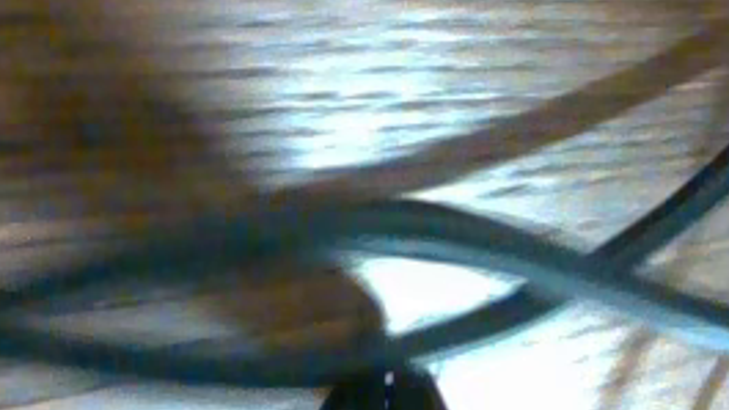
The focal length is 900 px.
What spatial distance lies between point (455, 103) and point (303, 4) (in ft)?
0.064

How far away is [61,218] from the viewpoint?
0.075 metres

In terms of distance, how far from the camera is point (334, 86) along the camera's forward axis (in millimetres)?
78

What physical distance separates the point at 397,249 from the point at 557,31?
0.088 ft

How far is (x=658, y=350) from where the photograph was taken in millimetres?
122

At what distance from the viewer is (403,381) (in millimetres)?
89

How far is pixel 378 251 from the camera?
9.1 cm

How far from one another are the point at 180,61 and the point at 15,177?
16mm

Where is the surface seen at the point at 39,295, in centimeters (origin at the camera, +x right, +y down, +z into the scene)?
(-2.7, 0.7, 7.9)

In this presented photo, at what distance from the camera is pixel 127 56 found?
0.069 m

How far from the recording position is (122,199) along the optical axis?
0.250 feet

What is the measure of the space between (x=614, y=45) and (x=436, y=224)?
0.026m

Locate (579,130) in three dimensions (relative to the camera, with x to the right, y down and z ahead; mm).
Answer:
(23, -8, 93)

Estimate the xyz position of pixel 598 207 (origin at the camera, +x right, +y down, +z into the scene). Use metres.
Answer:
(0.026, 0.000, 0.101)

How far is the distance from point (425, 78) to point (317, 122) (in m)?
0.011

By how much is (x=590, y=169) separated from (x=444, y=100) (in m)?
0.022

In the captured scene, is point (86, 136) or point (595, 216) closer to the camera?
point (86, 136)

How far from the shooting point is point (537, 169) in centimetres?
9.3

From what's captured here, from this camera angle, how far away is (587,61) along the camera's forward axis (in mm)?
88

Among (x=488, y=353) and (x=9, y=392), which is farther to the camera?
(x=488, y=353)

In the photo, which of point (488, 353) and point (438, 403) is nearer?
point (438, 403)
